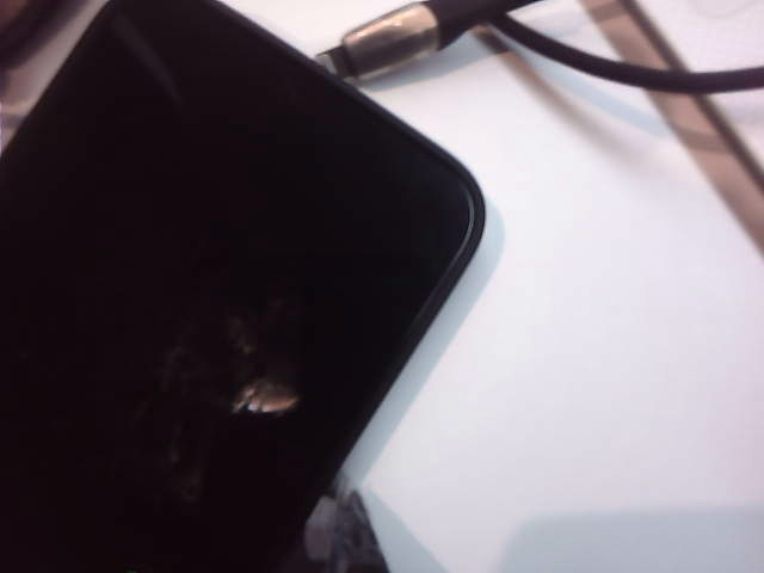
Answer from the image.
The along-axis distance from the fingertips to the charger plug at pixel 389,41 works out to 6 centimetres.
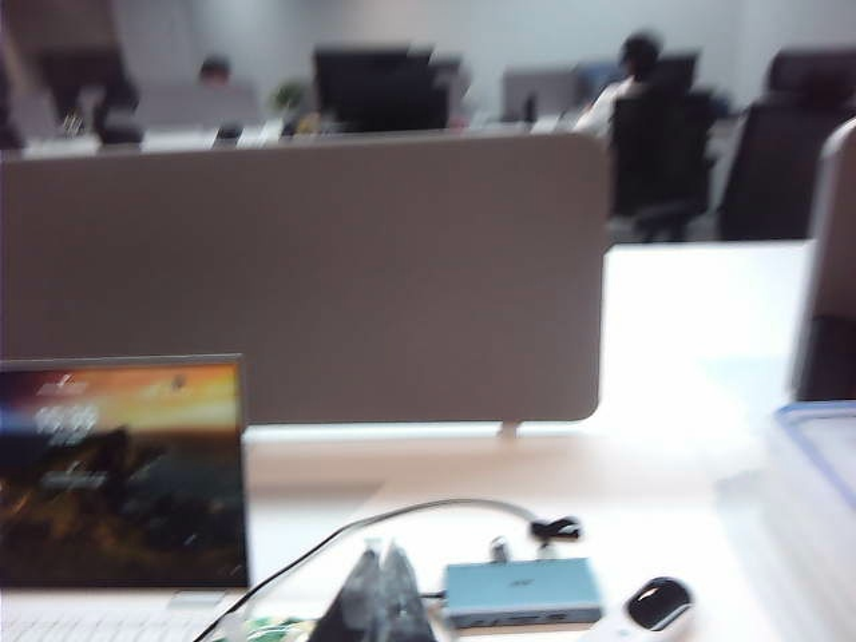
The along-axis distance from the fingertips to the blue hub at pixel 523,591 works out to 23 centimetres.
